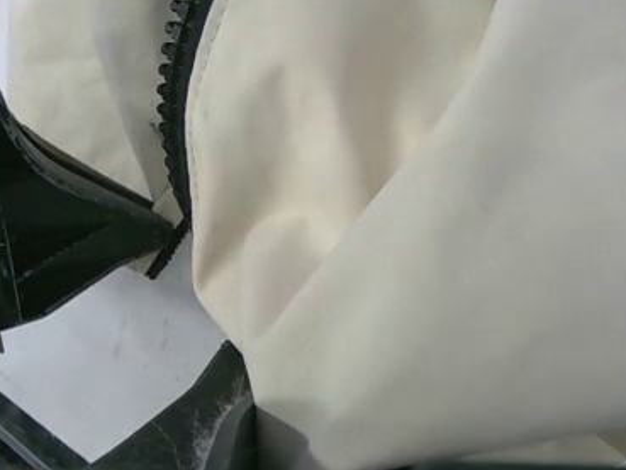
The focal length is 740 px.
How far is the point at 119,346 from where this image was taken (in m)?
0.354

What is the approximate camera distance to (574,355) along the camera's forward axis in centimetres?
9.3

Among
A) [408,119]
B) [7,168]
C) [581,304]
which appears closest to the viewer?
[581,304]

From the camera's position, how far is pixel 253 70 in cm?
11.9

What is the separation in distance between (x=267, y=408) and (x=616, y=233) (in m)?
0.050

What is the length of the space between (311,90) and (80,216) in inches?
7.68

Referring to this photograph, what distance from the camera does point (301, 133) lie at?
0.118 m

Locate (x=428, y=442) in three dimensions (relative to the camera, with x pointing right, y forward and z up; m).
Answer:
(0.014, 0.091, -0.026)

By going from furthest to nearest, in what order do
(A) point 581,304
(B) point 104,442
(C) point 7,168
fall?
(B) point 104,442, (C) point 7,168, (A) point 581,304

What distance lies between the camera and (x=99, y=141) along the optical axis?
379mm

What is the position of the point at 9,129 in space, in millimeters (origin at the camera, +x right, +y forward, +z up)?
(-101, 242, 35)

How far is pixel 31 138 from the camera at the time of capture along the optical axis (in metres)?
0.275

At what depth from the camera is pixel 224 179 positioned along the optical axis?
0.119 meters

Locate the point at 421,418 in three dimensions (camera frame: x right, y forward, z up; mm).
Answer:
(13, 91, -23)

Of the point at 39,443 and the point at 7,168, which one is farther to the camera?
the point at 39,443

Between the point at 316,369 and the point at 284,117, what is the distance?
4.4 centimetres

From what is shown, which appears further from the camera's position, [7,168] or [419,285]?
[7,168]

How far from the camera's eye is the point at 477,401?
0.302 ft

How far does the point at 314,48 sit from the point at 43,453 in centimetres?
34.3

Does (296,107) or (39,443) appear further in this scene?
(39,443)

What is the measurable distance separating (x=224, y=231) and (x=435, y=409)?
0.151 feet

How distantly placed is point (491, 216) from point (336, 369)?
2.9cm

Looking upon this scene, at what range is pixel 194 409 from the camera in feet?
0.337
